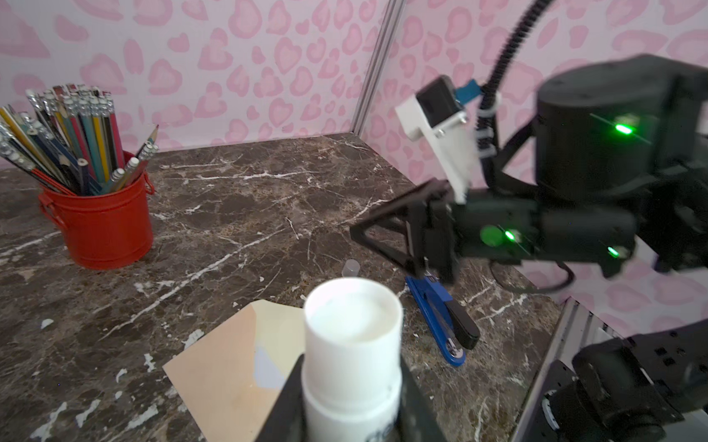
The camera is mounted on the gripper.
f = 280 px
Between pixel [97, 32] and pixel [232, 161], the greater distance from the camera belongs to pixel [232, 161].
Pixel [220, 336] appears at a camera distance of 34.7 cm.
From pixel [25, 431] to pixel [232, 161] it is 46.3 cm.
